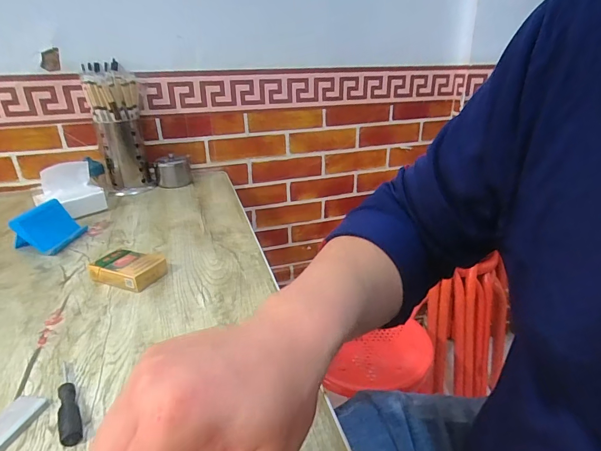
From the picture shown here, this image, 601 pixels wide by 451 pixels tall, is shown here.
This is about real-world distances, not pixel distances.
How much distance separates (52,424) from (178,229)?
391 millimetres

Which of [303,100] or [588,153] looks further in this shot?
[303,100]

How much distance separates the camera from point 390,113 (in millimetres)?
1156

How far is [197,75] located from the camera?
92.0 centimetres

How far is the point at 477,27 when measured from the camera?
1032 millimetres

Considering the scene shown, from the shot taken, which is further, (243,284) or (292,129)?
(292,129)

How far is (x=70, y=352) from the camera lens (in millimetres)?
394

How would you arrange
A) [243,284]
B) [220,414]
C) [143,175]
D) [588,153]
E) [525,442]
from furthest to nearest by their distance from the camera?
[143,175] > [243,284] > [525,442] > [588,153] > [220,414]

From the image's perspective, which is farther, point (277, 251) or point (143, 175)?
point (277, 251)

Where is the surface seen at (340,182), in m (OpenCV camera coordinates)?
(0.126, -0.136, 1.191)

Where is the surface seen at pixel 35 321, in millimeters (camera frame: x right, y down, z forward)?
(-307, 111, 442)

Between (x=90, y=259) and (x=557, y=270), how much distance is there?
591mm

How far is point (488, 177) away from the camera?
0.28 m

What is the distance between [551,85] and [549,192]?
0.209 feet

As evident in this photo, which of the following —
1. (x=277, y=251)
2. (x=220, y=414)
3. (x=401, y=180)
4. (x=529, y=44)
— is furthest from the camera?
(x=277, y=251)

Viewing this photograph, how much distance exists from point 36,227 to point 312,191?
0.74m

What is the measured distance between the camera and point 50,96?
831 mm

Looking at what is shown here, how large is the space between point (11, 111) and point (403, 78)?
0.99m

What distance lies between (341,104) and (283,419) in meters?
1.02

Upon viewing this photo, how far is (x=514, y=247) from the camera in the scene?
0.903ft

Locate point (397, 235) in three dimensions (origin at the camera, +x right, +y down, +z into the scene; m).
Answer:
(0.089, 0.009, 0.350)

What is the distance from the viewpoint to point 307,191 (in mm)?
1166

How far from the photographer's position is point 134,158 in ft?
2.82
